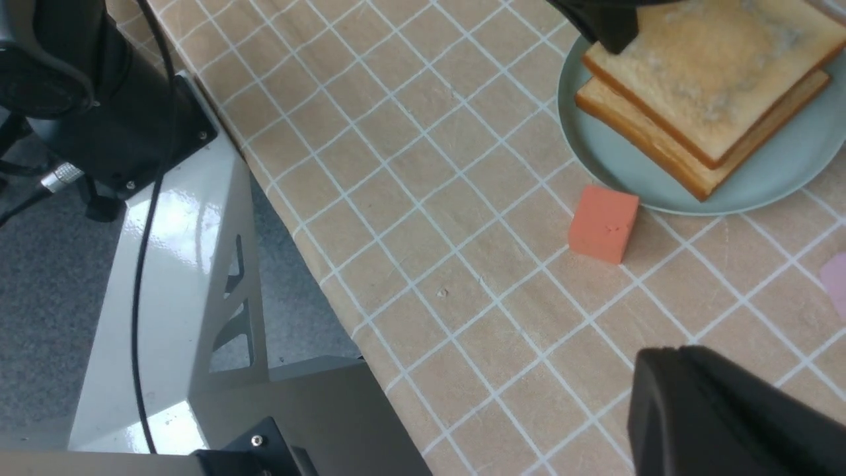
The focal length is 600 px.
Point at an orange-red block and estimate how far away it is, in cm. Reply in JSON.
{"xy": [606, 210], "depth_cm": 37.7}
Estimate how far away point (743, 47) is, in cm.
37.9
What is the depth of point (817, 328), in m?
0.358
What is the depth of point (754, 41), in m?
0.380
